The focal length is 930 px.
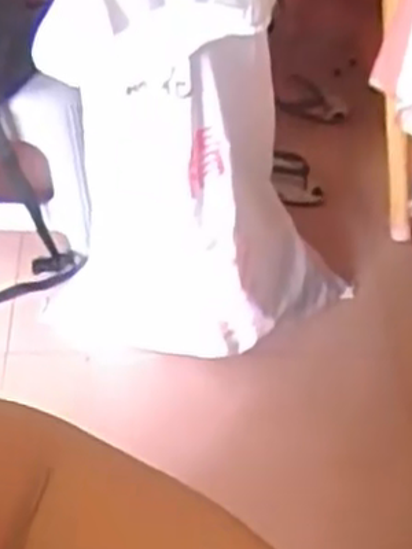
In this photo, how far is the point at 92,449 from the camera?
1.137 feet

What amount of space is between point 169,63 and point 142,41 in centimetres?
6.5

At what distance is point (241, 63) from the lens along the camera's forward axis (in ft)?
4.36

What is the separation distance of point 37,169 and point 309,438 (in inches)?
26.01

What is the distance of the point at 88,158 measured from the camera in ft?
4.49

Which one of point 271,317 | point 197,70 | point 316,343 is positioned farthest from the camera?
point 316,343

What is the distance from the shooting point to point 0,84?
1.37 metres

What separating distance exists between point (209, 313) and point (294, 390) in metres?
0.31

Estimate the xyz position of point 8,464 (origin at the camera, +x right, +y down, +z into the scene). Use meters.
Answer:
(-0.069, 0.066, 0.322)

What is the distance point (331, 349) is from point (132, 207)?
43.1cm

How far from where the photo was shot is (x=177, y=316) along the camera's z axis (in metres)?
1.46

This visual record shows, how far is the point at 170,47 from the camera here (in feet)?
3.49

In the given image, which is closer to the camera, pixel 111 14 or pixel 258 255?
pixel 111 14

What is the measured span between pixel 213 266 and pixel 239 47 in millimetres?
311

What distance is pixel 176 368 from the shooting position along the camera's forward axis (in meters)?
1.63

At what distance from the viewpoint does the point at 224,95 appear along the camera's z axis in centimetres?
139.6

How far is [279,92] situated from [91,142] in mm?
912

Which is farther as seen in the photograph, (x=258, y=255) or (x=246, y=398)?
(x=246, y=398)

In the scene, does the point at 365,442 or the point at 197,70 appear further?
the point at 365,442

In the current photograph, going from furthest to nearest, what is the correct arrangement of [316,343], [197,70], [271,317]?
[316,343]
[271,317]
[197,70]

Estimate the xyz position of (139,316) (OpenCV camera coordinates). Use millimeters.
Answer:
(-111, 70, 1534)

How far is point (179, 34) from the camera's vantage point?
1049mm

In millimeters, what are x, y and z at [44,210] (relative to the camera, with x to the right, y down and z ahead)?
(-264, -104, 1509)
